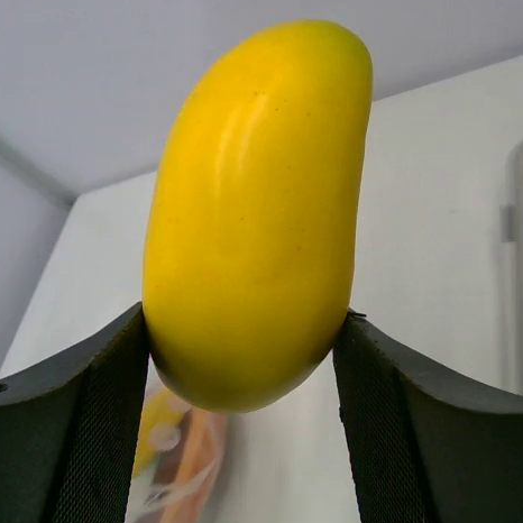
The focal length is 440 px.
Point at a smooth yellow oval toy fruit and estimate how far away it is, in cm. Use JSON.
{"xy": [256, 210], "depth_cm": 10.3}
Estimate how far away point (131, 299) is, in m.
0.711
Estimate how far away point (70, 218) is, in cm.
98.2
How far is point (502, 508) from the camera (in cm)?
4.9
